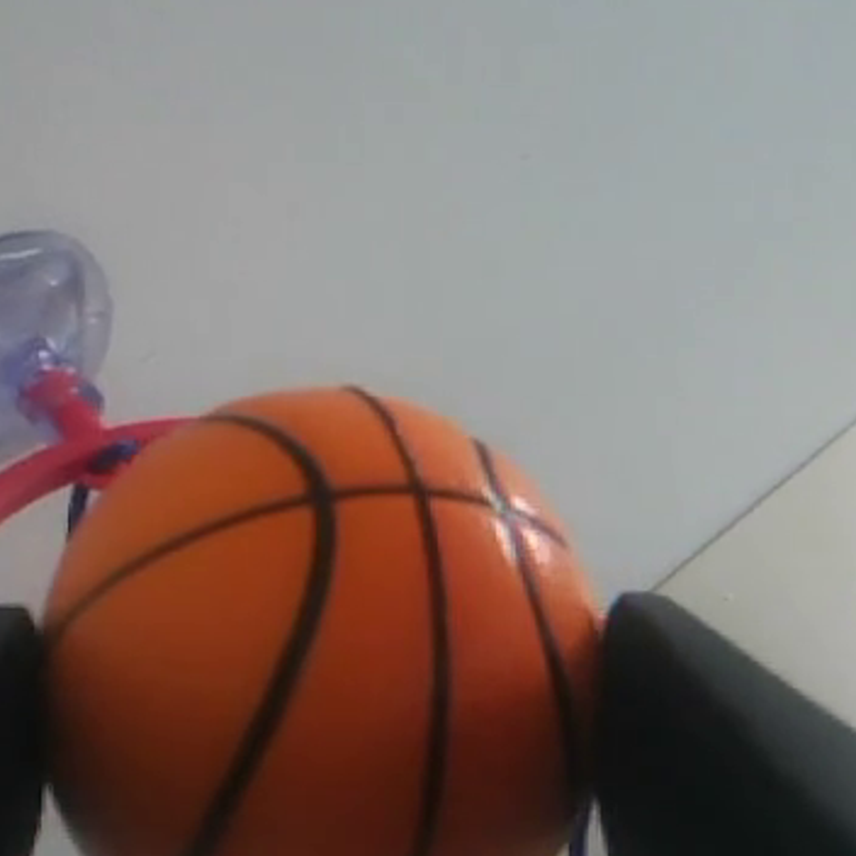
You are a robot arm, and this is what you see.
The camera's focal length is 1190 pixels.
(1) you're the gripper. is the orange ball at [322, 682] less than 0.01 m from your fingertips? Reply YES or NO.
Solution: NO
